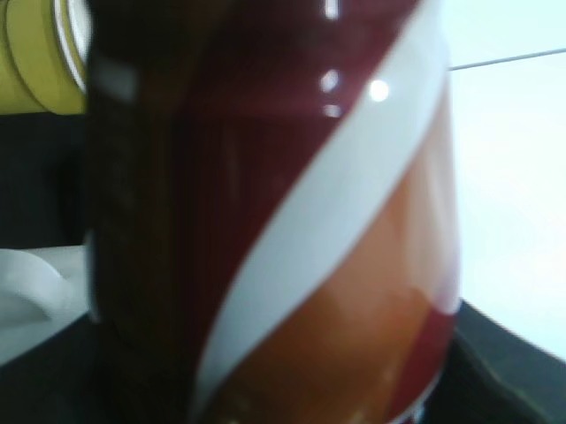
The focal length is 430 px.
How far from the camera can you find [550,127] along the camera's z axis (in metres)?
0.373

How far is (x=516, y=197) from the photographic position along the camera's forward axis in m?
0.372

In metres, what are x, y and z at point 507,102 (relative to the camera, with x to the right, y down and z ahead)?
(0.191, -0.080, 0.377)

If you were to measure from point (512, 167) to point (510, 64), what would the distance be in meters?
0.090

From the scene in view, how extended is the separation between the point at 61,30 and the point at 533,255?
1.244 feet

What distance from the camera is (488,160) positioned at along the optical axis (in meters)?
0.376

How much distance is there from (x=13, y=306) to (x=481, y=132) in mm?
362

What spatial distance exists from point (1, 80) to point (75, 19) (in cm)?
4.5

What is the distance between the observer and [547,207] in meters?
0.372

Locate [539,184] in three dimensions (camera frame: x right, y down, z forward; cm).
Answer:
(21.7, -1.0, 37.2)

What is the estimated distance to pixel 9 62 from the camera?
0.189m

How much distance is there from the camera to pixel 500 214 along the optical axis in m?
0.375

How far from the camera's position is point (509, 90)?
1.237 ft

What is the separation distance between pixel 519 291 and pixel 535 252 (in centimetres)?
3.7

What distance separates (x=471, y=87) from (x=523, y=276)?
16.9 cm

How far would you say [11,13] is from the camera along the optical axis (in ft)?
0.617

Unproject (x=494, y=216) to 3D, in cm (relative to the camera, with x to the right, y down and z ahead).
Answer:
(18.1, 1.8, 37.6)

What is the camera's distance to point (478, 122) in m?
0.379
